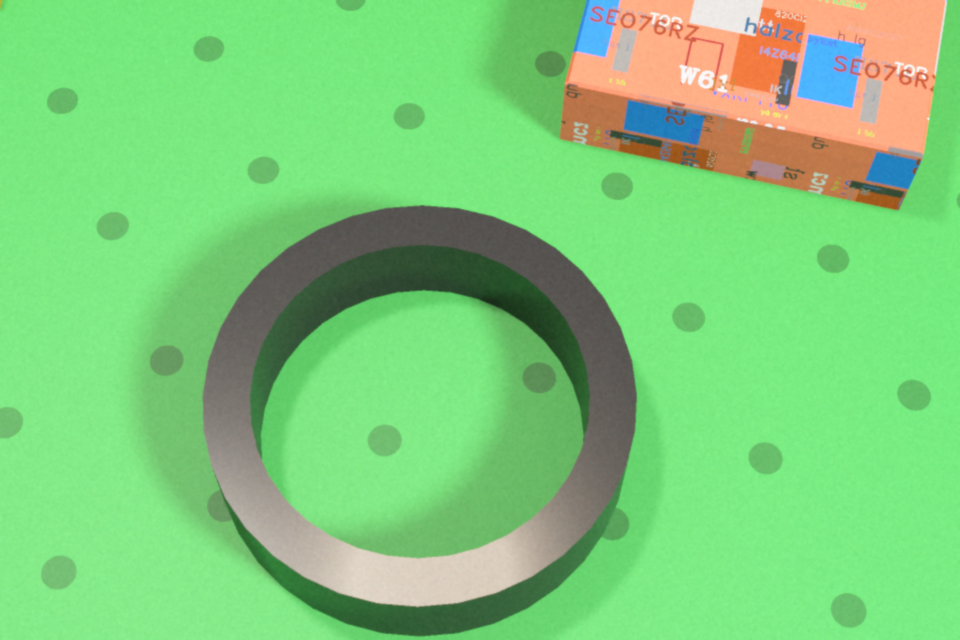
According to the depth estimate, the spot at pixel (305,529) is 380mm from the camera.
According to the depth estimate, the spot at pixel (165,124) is 452mm from the camera.
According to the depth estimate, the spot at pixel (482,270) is 416mm from the camera.
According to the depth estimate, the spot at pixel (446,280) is 426mm from the camera.
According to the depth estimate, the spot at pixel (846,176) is 433mm from the camera.
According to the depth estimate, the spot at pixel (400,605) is 373mm from the camera.
